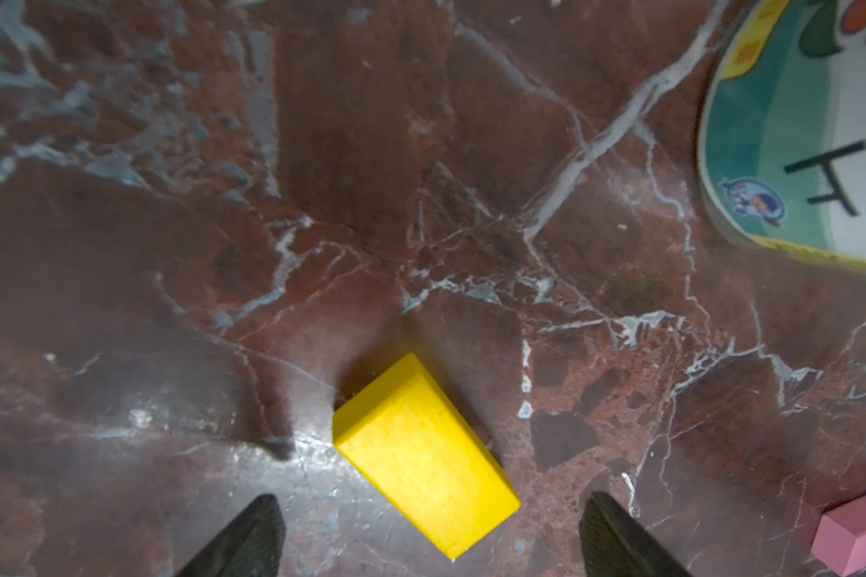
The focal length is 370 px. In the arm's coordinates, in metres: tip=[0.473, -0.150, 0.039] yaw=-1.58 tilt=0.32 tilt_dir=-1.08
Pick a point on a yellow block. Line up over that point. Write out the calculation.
Yellow block: pixel (403, 436)
Going straight down, the gripper lands at: (422, 479)
Offset right in the picture ≈ -0.004 m
Offset up in the picture ≈ 0.014 m
Picture right, in the arm's axes = (cos(yaw), sin(yaw)) = (cos(-1.58), sin(-1.58)) = (-0.009, -1.000)
Picture up, in the arm's axes = (-sin(yaw), cos(yaw)) = (1.000, -0.009)
Move = offset right * picture right + offset up * picture up = -0.004 * (-0.009, -1.000) + 0.014 * (1.000, -0.009) = (0.014, 0.004) m
Goal = tip + move = (0.473, -0.150) + (0.014, 0.004) = (0.487, -0.146) m
Distance to move = sqrt(0.014^2 + 0.004^2) = 0.015 m
Lined up before moving (within 0.02 m)? 0.015 < 0.02, so yes
